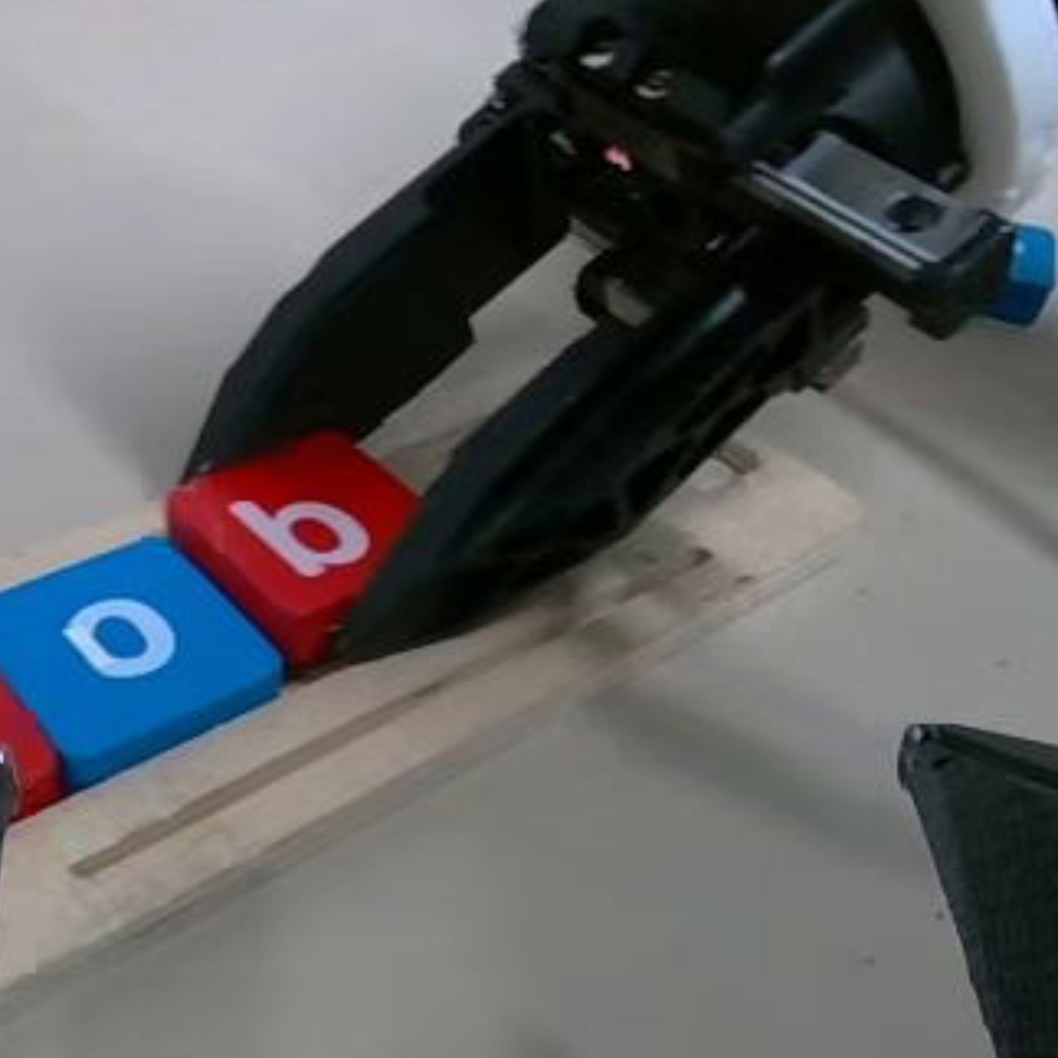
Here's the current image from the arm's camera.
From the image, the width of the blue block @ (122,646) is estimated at 30 mm.
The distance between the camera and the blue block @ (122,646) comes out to 168 mm.
